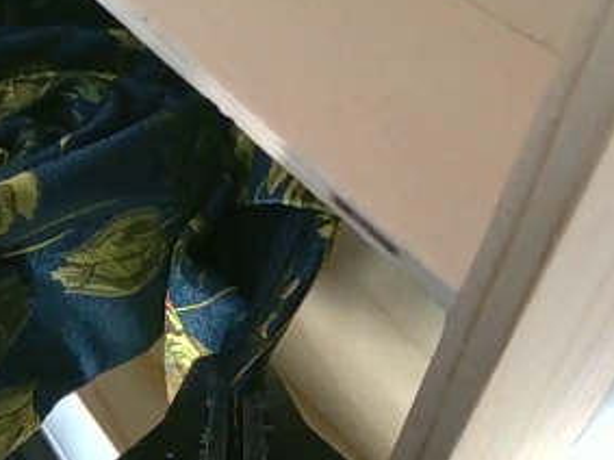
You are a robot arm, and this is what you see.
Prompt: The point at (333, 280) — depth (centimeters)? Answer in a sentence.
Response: Measured from the camera, the point at (333, 280) is 18.0 cm away.

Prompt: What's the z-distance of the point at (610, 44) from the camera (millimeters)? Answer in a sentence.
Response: The z-distance from the camera to the point at (610, 44) is 61 mm.

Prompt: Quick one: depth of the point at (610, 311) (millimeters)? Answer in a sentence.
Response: The point at (610, 311) sits 100 mm from the camera.

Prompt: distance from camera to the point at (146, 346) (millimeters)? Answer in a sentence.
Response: The z-distance from the camera to the point at (146, 346) is 152 mm.

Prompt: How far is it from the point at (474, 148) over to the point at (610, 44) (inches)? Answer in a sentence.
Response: Going straight from the point at (474, 148) to the point at (610, 44) covers 1.5 in.

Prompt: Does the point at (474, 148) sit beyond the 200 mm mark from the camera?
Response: no

